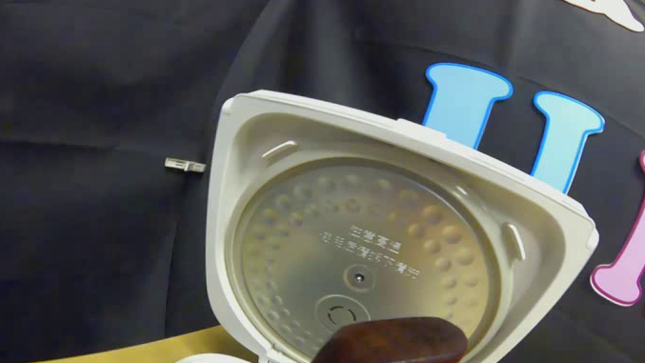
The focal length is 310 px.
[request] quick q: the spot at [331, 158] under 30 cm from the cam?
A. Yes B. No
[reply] A. Yes
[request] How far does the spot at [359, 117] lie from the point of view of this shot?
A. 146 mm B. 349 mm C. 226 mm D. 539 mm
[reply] A. 146 mm
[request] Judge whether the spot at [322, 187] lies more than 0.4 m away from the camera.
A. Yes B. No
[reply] B. No
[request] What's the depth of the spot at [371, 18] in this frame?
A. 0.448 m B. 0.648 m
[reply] B. 0.648 m
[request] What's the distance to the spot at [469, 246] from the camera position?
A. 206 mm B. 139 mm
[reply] B. 139 mm
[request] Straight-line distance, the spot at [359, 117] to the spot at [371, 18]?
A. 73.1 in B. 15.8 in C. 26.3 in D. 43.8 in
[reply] C. 26.3 in
